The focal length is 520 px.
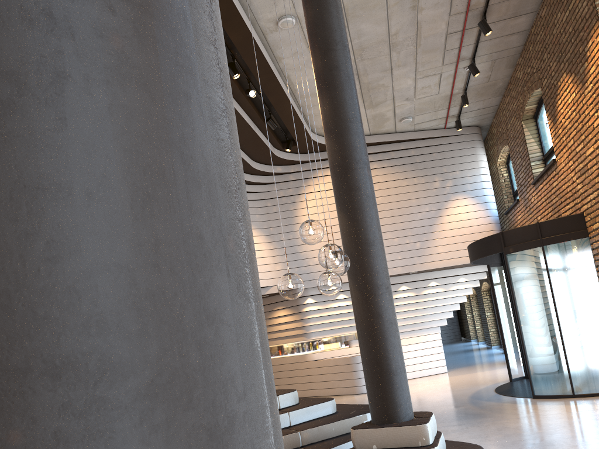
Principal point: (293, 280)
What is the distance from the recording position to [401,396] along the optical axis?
445cm

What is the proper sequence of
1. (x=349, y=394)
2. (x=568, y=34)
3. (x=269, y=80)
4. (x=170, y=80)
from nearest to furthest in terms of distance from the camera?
(x=170, y=80), (x=568, y=34), (x=269, y=80), (x=349, y=394)

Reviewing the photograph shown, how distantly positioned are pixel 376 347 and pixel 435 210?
358 inches

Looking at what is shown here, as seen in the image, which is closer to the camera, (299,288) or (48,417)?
(48,417)

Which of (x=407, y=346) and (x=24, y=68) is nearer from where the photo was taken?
(x=24, y=68)

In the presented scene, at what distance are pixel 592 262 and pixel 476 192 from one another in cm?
532

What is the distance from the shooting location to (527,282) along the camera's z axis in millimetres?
8346

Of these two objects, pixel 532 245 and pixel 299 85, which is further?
pixel 299 85

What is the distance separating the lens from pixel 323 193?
12.8 meters

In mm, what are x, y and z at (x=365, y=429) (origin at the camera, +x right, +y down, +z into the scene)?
(613, 1263, 4366)

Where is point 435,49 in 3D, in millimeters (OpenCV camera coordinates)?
(2483, -4039, 9018)

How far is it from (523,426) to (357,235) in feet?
12.6

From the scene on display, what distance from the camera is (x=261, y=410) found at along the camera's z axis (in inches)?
13.1

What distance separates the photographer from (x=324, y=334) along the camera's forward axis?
43.4 feet

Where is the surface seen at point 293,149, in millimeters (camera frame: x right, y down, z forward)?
(10, -3096, 12248)

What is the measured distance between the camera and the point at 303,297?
12865 mm

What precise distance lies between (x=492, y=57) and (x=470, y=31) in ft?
4.17

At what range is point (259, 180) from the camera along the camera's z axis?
494 inches

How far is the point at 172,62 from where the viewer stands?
31 cm

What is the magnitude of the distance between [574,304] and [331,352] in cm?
656

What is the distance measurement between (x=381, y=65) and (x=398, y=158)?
150 inches

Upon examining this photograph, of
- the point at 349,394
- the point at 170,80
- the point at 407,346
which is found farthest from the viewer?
the point at 407,346

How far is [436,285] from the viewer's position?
13.6m
